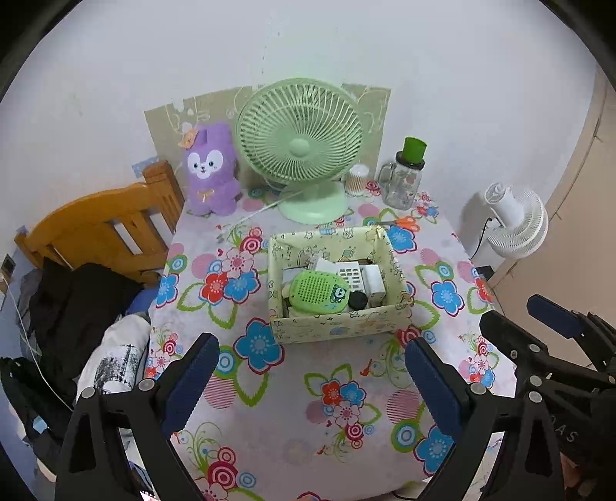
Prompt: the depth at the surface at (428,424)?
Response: 285 millimeters.

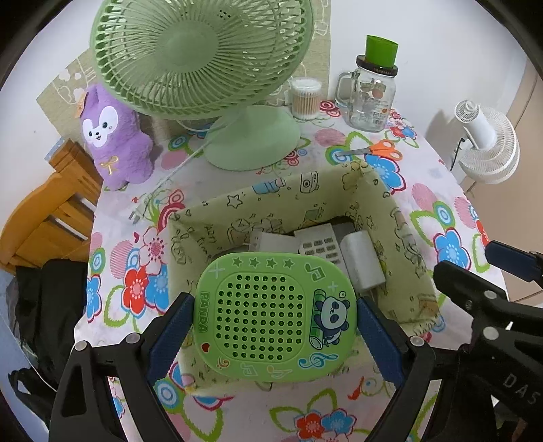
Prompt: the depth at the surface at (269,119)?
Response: 328 millimeters.

